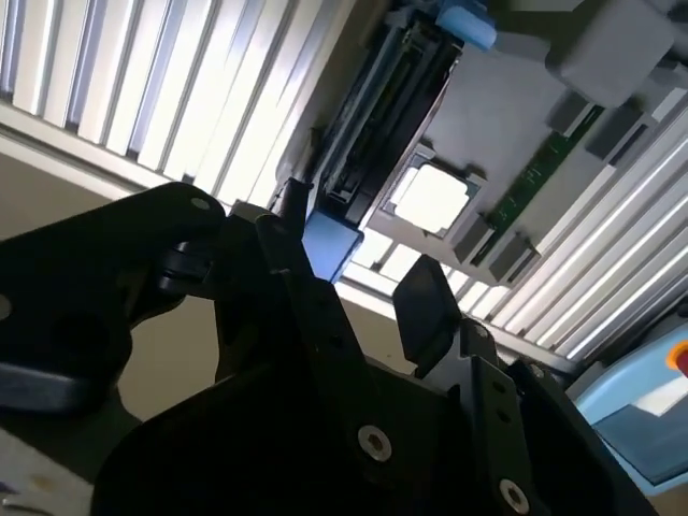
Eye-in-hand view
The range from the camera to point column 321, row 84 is 27.1 centimetres.
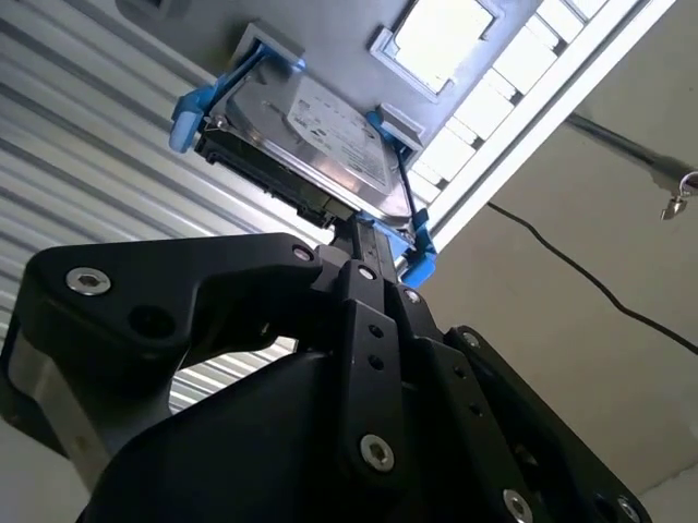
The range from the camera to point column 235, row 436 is 6.7 centimetres.
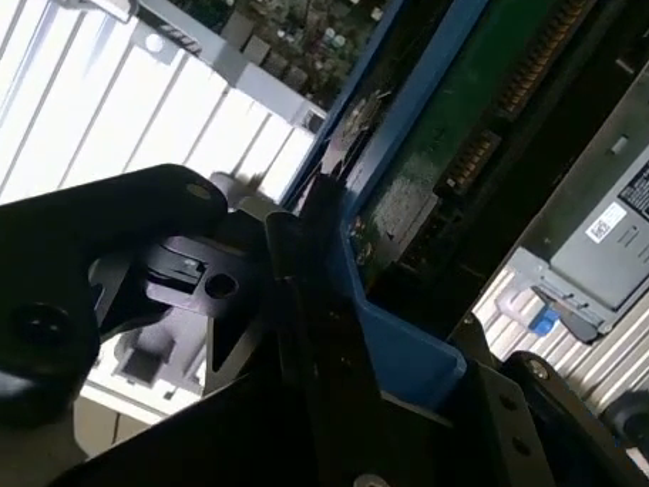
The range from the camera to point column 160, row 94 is 46.7 centimetres.
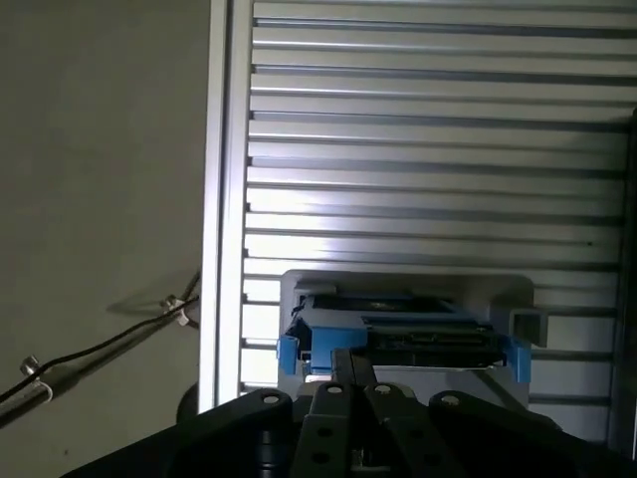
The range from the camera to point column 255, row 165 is 34.9 centimetres.
